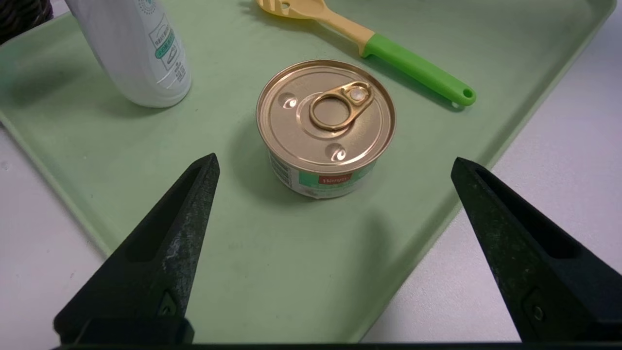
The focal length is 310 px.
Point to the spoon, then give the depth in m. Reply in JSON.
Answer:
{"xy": [369, 44], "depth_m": 0.202}

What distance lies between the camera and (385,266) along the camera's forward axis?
15.2 cm

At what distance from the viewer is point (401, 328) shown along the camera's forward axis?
142 millimetres

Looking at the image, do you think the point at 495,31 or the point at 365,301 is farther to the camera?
the point at 495,31

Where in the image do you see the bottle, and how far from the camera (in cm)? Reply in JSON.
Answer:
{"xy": [133, 54], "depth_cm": 15.2}

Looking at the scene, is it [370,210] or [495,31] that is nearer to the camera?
[370,210]

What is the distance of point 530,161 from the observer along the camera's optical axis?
18.4 cm

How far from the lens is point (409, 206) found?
0.166 metres

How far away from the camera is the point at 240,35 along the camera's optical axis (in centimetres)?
22.2

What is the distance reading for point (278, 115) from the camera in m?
0.148

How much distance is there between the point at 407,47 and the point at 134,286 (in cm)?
22.0

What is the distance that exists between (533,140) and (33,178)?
0.292 meters

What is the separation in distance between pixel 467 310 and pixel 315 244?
78mm

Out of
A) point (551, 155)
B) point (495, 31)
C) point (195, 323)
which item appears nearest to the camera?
point (195, 323)

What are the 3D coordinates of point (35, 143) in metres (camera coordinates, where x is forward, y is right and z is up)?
(0.176, -0.157, 0.019)

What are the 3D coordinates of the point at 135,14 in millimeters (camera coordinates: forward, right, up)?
(140, -79, 74)

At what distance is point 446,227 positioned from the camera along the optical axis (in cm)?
15.6

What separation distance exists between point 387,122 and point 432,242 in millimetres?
63

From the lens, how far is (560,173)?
7.10 inches
